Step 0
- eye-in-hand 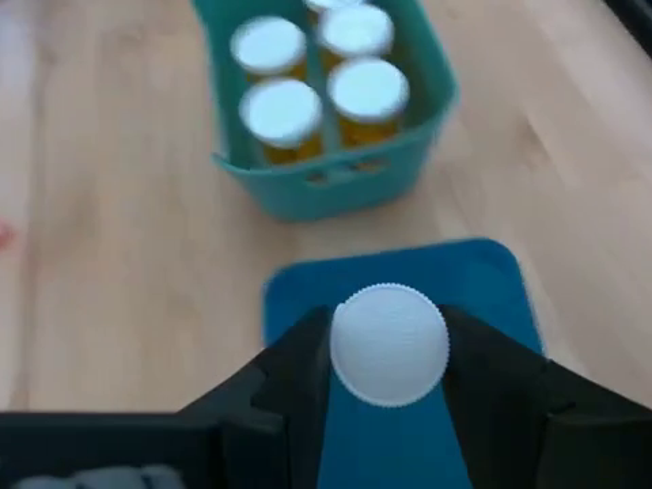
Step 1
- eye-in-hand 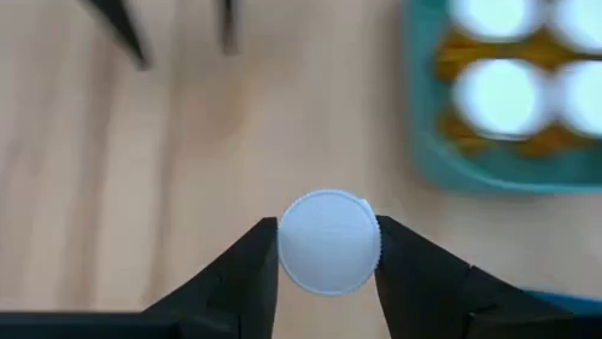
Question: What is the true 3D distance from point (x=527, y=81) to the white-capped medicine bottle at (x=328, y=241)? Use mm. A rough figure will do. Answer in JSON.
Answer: {"result_mm": 179}

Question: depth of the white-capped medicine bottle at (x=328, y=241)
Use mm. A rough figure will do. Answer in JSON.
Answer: {"result_mm": 96}

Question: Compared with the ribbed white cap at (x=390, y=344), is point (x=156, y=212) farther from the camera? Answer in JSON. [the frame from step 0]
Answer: {"result": true}

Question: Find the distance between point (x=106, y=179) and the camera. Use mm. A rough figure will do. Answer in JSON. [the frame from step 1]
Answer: {"result_mm": 266}

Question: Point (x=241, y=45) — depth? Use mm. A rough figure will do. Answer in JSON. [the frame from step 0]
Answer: {"result_mm": 290}

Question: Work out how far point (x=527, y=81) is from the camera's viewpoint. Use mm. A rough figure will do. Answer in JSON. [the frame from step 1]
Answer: {"result_mm": 215}

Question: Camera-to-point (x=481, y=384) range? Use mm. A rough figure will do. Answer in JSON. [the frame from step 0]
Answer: {"result_mm": 76}

